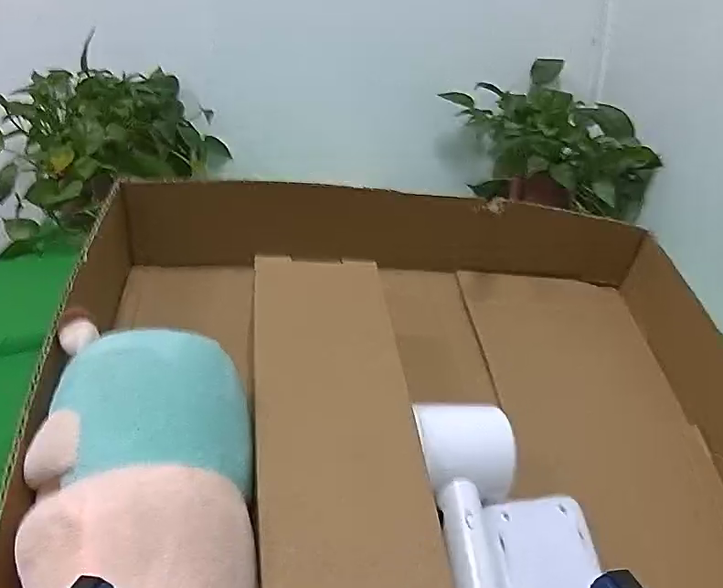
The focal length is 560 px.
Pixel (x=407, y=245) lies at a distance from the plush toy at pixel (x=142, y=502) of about 12.7 inches.
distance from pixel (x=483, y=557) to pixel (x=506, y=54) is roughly 46.3 inches
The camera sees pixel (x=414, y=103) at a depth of 47.3 inches.
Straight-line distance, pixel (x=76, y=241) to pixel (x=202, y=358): 29.6 inches.
